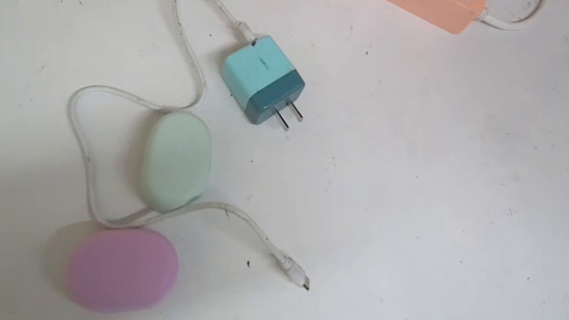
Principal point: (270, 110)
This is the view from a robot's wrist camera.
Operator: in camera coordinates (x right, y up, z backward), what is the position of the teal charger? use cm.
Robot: -0.4, 1.9, -29.7
